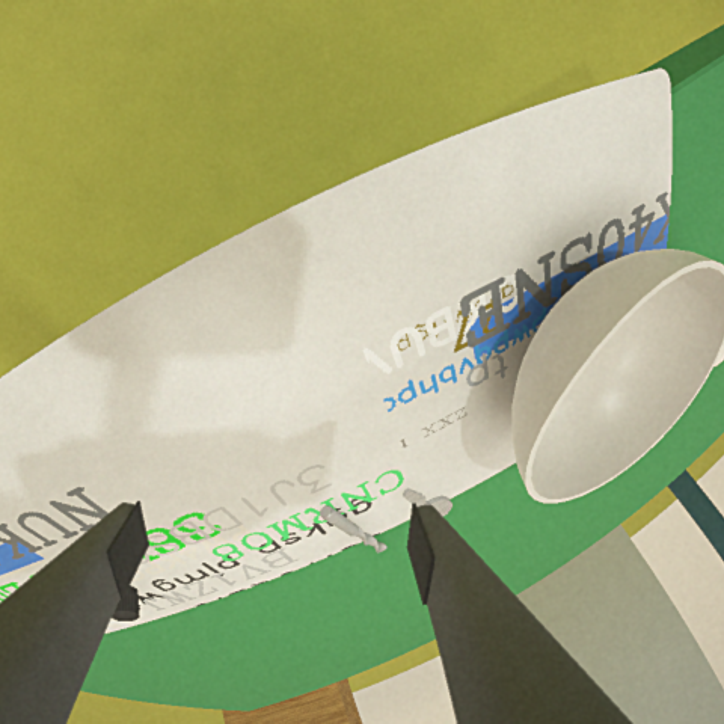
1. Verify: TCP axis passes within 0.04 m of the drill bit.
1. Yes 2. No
2.
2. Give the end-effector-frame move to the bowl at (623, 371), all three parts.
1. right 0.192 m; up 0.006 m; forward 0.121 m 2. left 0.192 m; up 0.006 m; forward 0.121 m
1.
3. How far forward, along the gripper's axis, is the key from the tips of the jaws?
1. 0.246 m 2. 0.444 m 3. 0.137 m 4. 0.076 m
3.
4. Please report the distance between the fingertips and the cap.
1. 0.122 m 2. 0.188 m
2.
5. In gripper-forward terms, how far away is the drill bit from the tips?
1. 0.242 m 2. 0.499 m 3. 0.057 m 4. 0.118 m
4.
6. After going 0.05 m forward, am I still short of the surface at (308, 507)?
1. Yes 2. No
1.
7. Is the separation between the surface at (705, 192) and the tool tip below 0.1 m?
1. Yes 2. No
2.
